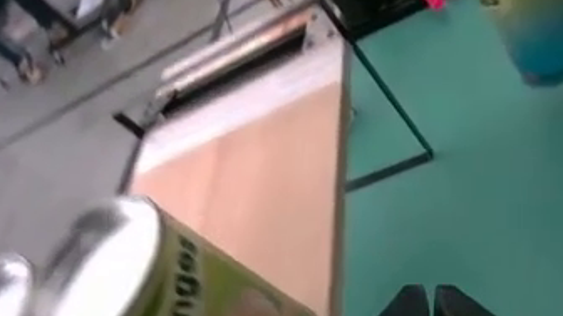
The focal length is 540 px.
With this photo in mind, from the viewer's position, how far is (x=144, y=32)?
4.050 meters

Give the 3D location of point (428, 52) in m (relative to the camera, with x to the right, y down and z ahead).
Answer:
(0.150, -0.108, 0.551)

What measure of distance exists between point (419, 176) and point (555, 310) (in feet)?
0.573

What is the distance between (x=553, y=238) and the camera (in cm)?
34.5

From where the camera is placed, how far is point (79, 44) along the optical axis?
480.3cm

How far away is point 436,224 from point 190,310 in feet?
0.911

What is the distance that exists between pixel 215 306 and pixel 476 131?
327mm

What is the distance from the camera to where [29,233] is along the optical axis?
10.516ft

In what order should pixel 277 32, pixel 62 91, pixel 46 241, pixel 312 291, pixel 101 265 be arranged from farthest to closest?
pixel 62 91, pixel 46 241, pixel 277 32, pixel 312 291, pixel 101 265

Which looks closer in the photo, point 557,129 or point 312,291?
point 312,291

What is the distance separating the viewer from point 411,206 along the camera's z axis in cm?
44.5

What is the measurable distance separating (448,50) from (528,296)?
11.17 inches

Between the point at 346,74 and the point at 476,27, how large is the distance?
235mm

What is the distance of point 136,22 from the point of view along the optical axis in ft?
14.119

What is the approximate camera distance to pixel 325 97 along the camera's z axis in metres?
0.352

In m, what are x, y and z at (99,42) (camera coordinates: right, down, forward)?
(-1.335, -0.857, 4.509)

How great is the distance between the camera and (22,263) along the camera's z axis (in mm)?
235

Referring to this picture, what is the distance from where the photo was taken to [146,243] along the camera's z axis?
0.610 feet

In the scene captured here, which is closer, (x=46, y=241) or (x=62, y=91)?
(x=46, y=241)

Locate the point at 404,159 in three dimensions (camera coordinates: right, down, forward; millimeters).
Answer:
(111, 1, 480)

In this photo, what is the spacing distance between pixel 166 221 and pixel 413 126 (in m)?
0.317

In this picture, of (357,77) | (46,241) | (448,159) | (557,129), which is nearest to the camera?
(557,129)

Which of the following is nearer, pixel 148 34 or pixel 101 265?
pixel 101 265
